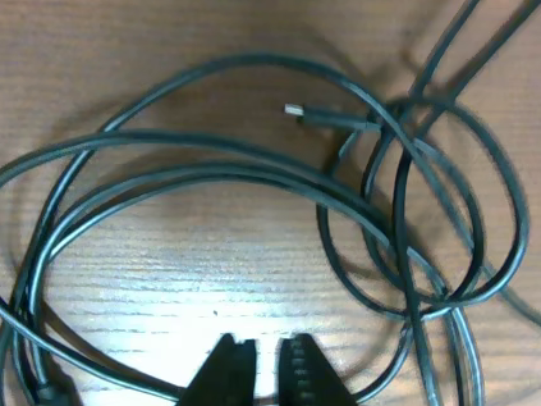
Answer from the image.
- Work out how far point column 322, row 268 is from the camera's viewpoint.
(A) 181 millimeters
(B) 361 millimeters
(C) 46 millimeters
(D) 91 millimeters
- A
- camera to point column 76, row 324 distance pls
(A) 770 millimeters
(B) 1658 millimeters
(C) 166 millimeters
(D) 357 millimeters
- C
- So how far is point column 353, row 80 from point column 76, row 324?
(A) 223 millimeters
(B) 154 millimeters
(C) 468 millimeters
(D) 323 millimeters
- B
- Measure how far point column 7, row 236 and point column 370, row 177 are from each other.
(A) 148 millimeters
(B) 324 millimeters
- A
- Measure how far point column 322, row 268 and point column 86, row 269 are from each other.
(A) 98 millimeters
(B) 50 millimeters
- A
- How far into the scene is point column 363, row 277, counting from the camera?
(A) 184 millimeters
(B) 317 millimeters
(C) 545 millimeters
(D) 107 millimeters
- A
